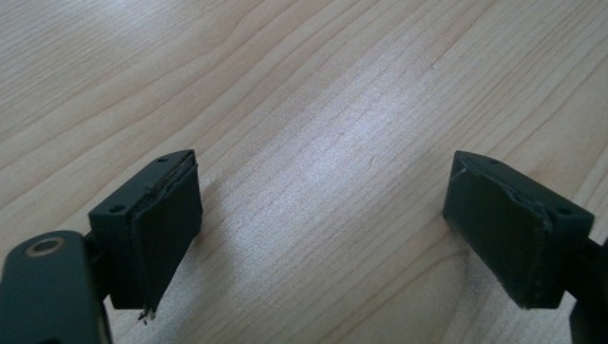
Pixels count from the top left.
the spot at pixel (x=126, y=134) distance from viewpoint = 117 millimetres
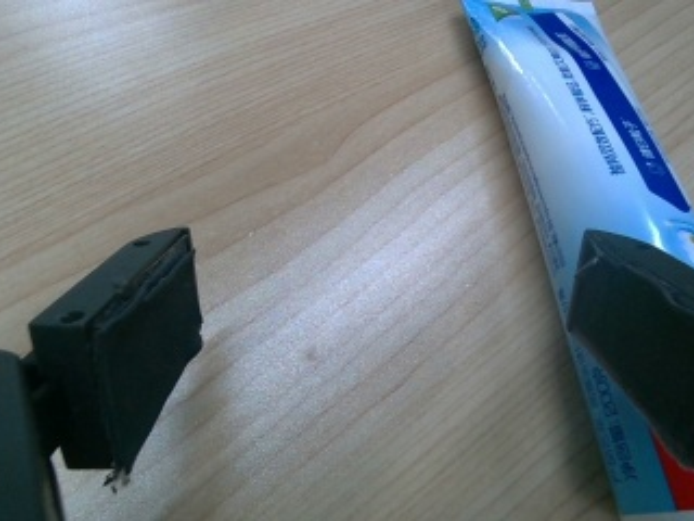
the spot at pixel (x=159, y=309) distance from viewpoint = 81 millimetres
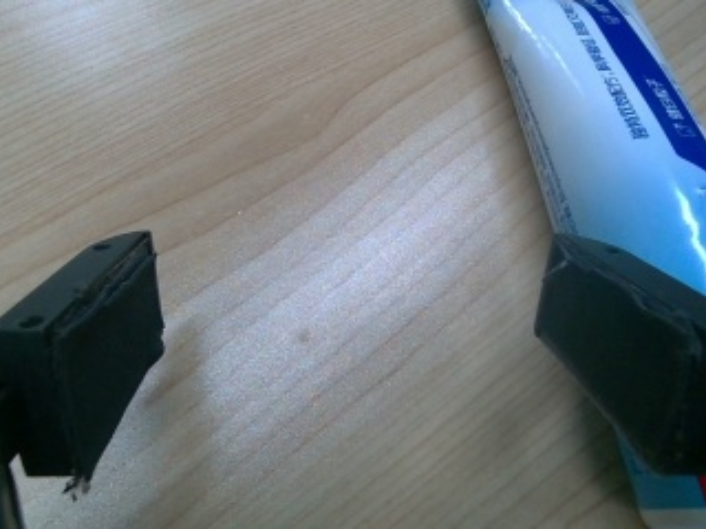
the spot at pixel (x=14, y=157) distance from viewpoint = 130 millimetres
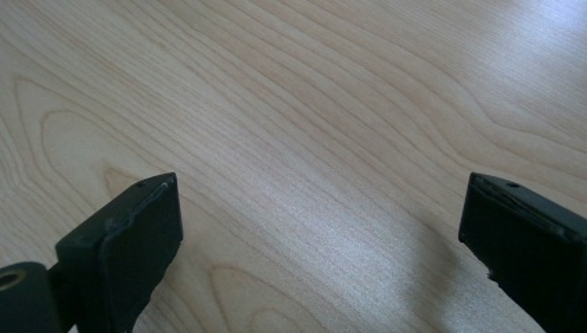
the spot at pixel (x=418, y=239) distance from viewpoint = 105 millimetres
